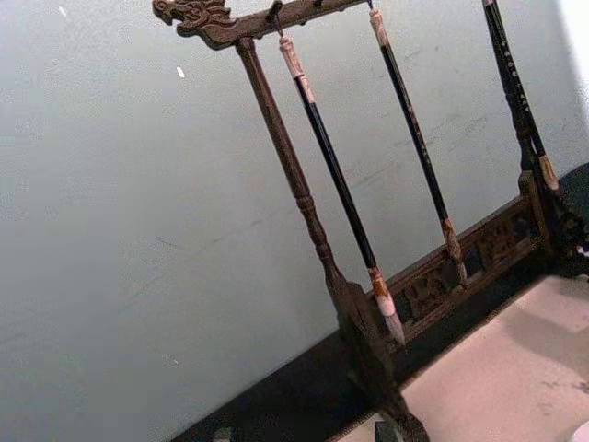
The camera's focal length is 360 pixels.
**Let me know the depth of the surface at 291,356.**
0.446 m

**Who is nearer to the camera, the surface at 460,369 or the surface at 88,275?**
The surface at 460,369

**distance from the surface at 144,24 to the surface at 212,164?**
0.146 m

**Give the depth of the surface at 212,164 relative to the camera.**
0.384 m

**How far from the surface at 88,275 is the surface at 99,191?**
0.086 m

